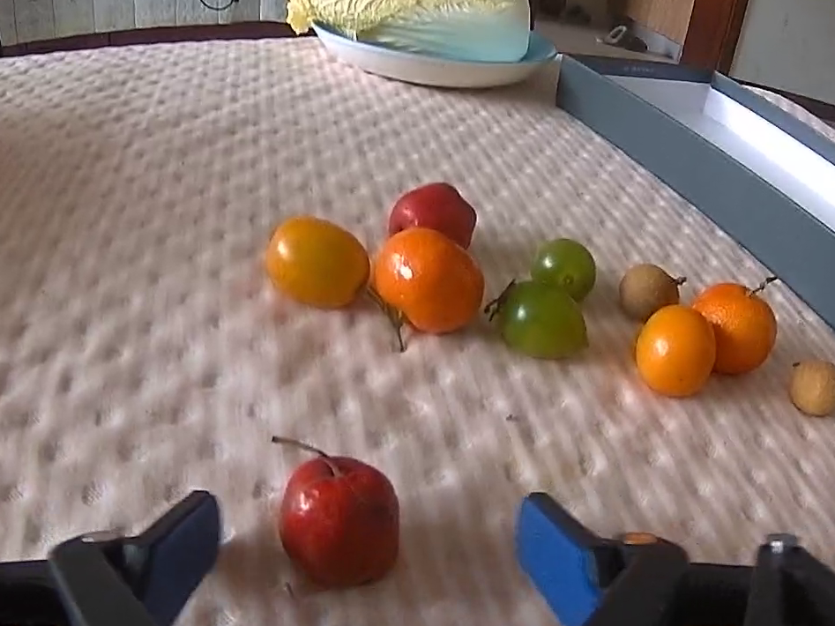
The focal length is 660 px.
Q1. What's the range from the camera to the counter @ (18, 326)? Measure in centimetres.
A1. The depth is 22.2 centimetres.

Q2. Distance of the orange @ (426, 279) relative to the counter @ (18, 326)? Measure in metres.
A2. Somewhere around 0.152 metres.

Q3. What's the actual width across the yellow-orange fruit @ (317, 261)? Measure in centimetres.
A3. Probably around 3.9 centimetres.

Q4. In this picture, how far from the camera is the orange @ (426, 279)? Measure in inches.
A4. Close to 8.7 inches.

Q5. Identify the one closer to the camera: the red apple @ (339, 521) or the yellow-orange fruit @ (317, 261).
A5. The red apple is in front.

